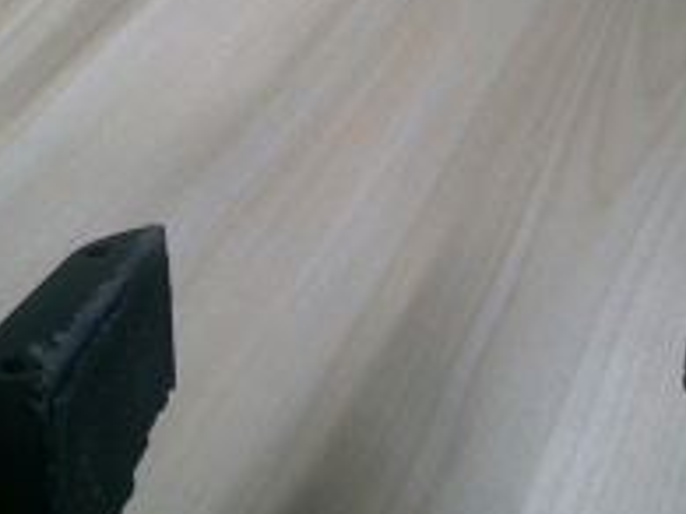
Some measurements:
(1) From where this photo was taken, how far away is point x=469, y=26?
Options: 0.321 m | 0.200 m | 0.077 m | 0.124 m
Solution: 0.200 m
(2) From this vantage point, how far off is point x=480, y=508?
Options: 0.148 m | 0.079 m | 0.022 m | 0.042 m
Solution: 0.148 m
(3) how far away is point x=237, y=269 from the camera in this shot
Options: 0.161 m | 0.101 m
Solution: 0.161 m
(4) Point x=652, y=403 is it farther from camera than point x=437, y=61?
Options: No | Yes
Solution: No
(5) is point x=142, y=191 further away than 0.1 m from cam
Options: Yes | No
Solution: Yes
